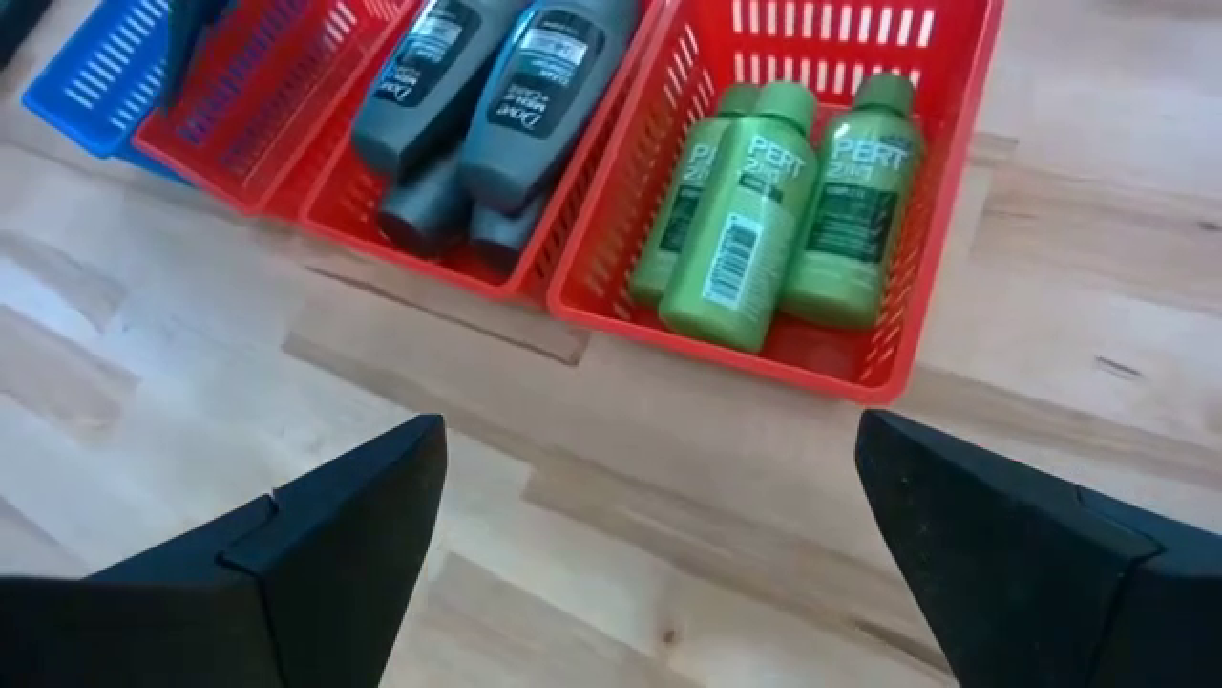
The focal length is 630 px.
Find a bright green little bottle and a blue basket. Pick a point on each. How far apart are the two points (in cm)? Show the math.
Bright green little bottle: pixel (871, 151), depth ≈ 23.4 cm
Blue basket: pixel (96, 92), depth ≈ 37.2 cm
Difference in the image plane ≈ 41.5 cm
Depth difference = 37.2 - 23.4 = 13.8 cm
Straight-line distance = √(difference in the image plane² + depth difference²) = √(41.5² + 13.8²) = 43.7 cm
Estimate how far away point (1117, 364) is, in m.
0.209
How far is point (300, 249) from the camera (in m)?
0.332
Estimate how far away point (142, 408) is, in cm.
32.7
